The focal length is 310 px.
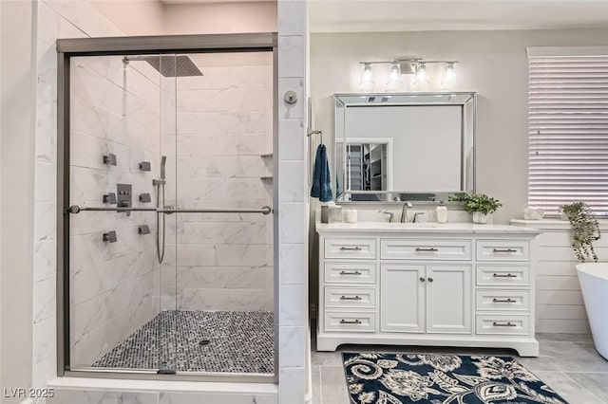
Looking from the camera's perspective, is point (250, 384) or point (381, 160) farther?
point (381, 160)

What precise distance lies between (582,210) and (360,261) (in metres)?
1.95

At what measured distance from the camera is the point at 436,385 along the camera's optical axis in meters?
1.82

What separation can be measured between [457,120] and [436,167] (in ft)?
1.44

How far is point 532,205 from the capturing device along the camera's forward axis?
8.93 ft

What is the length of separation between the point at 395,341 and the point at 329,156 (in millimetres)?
1571

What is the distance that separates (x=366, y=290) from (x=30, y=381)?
1.92 meters

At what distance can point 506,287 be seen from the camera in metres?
2.19

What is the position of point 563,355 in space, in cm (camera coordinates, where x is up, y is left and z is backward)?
(-108, -183, -221)

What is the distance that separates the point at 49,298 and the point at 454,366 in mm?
2387

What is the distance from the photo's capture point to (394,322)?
223cm

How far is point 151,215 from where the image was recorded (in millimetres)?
1978

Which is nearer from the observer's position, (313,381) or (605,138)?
(313,381)

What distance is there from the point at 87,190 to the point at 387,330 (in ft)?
7.00

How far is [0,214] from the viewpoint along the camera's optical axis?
139 centimetres

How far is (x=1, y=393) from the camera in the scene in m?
1.36

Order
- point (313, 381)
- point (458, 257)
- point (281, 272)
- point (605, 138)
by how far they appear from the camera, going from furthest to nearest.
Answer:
point (605, 138)
point (458, 257)
point (313, 381)
point (281, 272)

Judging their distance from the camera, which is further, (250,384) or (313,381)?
(313,381)

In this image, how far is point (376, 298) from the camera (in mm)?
2227

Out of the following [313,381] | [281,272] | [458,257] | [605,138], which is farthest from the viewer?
[605,138]

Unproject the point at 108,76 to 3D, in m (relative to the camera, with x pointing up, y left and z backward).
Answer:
(0.77, 1.19, -1.90)

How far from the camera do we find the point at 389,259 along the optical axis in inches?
88.0

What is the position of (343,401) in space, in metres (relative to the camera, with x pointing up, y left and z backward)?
(-1.08, -0.21, -1.69)
